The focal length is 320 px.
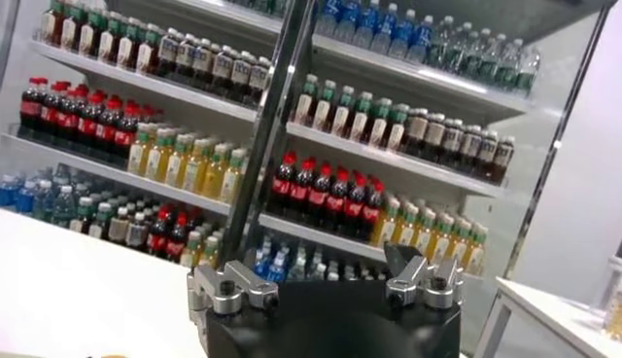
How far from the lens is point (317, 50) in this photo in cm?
122.3

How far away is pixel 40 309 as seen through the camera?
31.8 cm

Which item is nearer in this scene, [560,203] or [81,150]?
[81,150]

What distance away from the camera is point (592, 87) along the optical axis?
1.723 metres

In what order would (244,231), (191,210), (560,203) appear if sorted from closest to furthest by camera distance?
(244,231)
(191,210)
(560,203)

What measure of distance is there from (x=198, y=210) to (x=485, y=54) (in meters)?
1.317

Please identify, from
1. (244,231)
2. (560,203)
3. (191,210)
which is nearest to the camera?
(244,231)

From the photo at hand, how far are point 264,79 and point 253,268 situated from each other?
2.339 feet

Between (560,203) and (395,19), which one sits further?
(560,203)

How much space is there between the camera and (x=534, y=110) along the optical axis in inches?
47.98

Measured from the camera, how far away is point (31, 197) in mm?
1208

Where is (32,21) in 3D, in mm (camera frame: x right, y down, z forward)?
(-1547, -882, 1758)

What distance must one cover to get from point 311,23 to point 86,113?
0.901 m

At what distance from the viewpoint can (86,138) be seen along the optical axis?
3.964 ft

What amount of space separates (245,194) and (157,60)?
62.5cm

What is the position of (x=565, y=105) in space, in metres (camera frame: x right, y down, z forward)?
(0.860, -0.265, 1.095)

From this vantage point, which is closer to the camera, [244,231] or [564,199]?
[244,231]

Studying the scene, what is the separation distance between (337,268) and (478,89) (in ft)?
2.952

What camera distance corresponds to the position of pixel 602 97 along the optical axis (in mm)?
1742

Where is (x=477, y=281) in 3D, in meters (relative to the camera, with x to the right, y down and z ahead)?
(0.626, 0.378, 1.227)

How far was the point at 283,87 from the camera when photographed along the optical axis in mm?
1089

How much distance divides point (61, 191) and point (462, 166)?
1548 millimetres

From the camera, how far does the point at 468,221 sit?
126.3 cm
